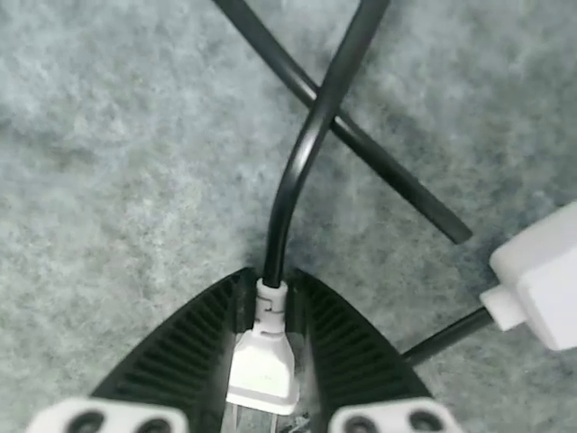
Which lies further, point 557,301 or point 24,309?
point 24,309

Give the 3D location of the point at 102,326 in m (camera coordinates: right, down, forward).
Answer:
(-0.059, 0.033, 0.124)

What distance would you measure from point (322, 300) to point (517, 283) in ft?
0.163

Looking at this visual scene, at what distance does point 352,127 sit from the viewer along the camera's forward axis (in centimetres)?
10.0

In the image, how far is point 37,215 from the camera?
112mm

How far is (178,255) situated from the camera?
116mm

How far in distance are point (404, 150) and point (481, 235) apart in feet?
0.111

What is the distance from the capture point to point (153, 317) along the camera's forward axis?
12.3 centimetres

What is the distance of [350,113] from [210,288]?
0.191 ft

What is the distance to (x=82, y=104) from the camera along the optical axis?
101mm

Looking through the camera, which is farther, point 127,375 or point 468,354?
point 468,354

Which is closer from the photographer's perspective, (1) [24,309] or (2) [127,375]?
(2) [127,375]

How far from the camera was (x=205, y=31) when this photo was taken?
0.310ft

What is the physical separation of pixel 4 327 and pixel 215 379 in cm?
8.1

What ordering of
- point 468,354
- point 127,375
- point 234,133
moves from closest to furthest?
point 127,375 → point 234,133 → point 468,354

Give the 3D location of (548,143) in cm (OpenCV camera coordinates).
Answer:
(6.4, -1.9, 10.4)

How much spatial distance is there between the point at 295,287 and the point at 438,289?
4.3 cm

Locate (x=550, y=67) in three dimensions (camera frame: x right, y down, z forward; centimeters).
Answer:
(6.0, -3.6, 9.7)

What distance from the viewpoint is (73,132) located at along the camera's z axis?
10.3 cm

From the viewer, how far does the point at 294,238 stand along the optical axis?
114mm

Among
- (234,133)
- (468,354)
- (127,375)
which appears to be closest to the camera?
(127,375)

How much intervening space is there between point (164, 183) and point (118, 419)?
2.28 inches

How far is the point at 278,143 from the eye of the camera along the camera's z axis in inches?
4.10
